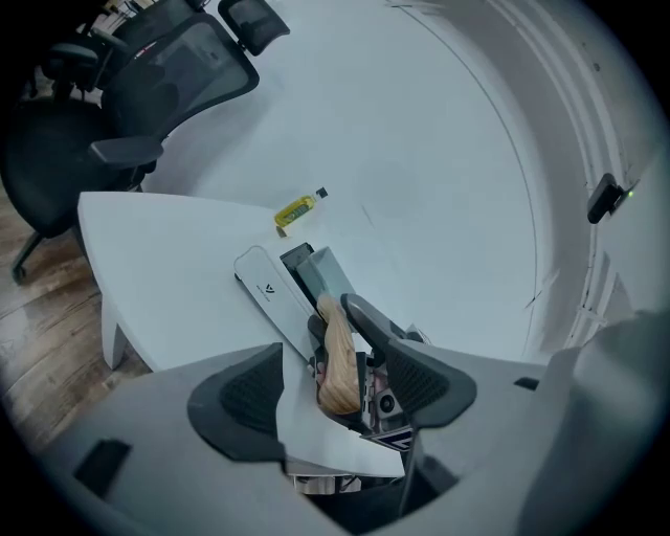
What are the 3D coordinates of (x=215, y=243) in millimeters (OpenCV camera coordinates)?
(-202, -40, 226)

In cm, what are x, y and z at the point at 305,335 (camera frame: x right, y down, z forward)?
(-5.0, 11.2, 24.4)

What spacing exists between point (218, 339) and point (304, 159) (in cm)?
67.6

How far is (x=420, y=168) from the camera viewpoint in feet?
1.920

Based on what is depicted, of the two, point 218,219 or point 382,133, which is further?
point 382,133

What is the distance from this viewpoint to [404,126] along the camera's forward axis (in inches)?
20.96

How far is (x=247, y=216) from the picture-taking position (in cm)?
36.7

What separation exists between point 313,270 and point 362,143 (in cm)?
61.5

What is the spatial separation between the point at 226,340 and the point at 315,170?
649 millimetres

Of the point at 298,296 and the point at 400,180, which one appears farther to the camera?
the point at 400,180

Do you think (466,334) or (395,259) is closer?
(395,259)

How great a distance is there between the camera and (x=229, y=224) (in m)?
0.284

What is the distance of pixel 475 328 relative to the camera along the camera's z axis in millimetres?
836

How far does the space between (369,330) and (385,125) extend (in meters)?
0.799

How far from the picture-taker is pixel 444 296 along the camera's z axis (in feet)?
2.480

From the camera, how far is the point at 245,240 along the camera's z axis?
30.9cm

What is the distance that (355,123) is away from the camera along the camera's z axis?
20.97 inches

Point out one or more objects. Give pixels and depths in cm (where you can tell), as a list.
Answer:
- handle [337,361]
- yellow bottle [296,211]: 53.2 cm
- pan [326,274]
